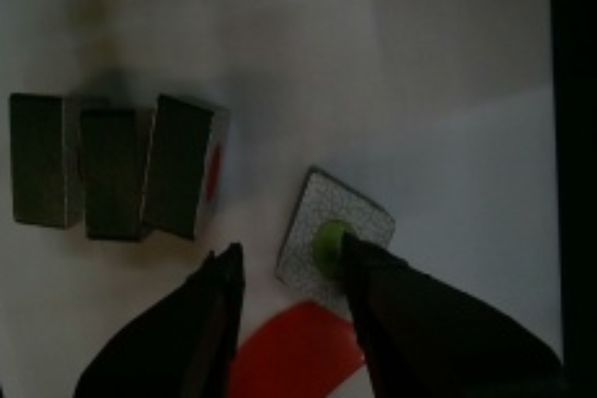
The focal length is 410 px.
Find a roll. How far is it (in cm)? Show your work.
Location: (109, 161)
Edge pixels: (81, 174), (143, 174)
Size in pixels = 143 - 81 = 62 px
Real size: about 2.4 cm
Distance from the camera = focal length * real size / size in pixels = 410 * 2.4 / 62 = 15.9 cm
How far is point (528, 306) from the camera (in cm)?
18.6
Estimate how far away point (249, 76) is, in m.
0.177
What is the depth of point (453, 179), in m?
0.179
